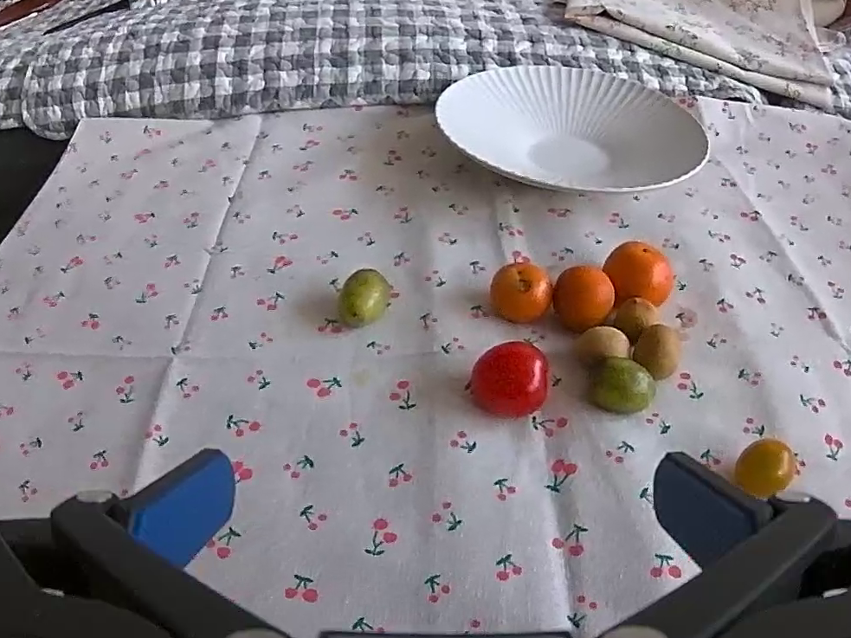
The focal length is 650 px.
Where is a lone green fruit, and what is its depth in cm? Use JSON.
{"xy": [363, 295], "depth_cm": 35.3}
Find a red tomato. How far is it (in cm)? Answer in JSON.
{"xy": [509, 377], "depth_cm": 30.4}
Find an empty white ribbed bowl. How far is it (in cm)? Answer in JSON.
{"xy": [573, 139], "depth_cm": 52.1}
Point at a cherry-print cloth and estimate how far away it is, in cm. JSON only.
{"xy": [299, 207], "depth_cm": 44.9}
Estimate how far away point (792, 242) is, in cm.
43.0
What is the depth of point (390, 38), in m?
0.562
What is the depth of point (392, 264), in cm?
40.4
